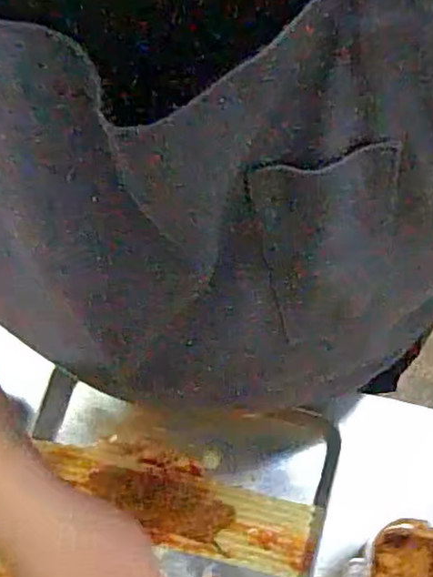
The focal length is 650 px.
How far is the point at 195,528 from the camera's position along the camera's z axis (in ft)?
1.989

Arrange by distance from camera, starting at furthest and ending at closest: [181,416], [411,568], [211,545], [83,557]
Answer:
[181,416]
[211,545]
[411,568]
[83,557]

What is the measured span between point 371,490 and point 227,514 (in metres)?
0.171

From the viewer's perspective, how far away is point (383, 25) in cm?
21.3

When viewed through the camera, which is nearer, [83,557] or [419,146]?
[419,146]

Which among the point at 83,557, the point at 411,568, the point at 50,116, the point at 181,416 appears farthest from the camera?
the point at 181,416

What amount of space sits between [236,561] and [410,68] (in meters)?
0.512

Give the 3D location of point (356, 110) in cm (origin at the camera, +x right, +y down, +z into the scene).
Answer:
(5.0, -6.2, 23.7)

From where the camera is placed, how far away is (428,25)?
0.214 m

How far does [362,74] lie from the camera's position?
227mm

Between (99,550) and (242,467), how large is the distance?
318mm

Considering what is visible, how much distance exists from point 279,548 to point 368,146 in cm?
46.6

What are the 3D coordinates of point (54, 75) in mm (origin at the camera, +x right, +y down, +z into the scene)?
(-54, -70, 239)

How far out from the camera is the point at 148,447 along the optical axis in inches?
25.78

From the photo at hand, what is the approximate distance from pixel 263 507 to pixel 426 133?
461 mm

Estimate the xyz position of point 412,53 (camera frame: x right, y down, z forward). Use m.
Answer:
(0.065, -0.076, 0.222)

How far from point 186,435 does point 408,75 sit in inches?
19.46

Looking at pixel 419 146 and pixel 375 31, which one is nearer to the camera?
pixel 375 31

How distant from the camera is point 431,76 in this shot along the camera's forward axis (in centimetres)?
23.0

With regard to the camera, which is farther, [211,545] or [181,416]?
[181,416]

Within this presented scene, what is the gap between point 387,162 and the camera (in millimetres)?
258

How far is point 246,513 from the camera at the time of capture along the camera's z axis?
2.015 feet

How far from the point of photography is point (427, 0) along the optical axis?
20.7 centimetres
